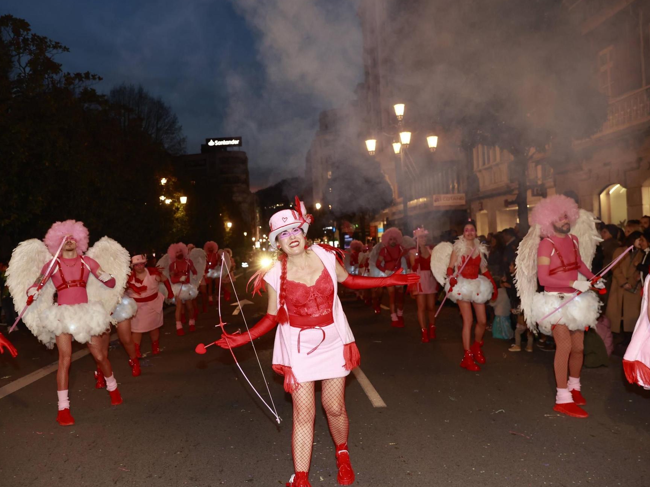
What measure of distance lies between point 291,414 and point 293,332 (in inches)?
82.9

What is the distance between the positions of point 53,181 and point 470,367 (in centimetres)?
1197

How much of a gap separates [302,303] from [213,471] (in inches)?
58.2

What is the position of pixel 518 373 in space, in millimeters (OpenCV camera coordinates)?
(2289, 1539, 7075)

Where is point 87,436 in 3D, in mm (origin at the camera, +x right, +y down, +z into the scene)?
(-2089, 1706, 5185)

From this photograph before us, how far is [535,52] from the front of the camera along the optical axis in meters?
13.9

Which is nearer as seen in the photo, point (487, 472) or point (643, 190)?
point (487, 472)

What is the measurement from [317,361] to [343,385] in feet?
0.87

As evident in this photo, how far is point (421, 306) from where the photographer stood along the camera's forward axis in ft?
31.5

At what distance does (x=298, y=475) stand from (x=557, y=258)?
3.21m

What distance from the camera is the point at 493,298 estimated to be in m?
9.03

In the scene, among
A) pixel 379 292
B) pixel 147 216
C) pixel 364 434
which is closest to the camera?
pixel 364 434

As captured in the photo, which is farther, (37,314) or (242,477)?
(37,314)

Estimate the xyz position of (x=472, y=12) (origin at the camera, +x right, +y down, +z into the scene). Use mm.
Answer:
(3301, -5178, 13376)

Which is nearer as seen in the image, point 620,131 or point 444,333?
point 444,333

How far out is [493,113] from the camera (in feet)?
46.8

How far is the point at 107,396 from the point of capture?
6604mm

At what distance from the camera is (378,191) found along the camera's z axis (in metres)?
48.7

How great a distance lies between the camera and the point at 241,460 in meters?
4.50

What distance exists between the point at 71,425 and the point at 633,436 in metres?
4.90

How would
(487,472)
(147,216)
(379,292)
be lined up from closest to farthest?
(487,472) → (379,292) → (147,216)

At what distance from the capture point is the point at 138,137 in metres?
27.4

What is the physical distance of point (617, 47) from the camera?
1717 centimetres
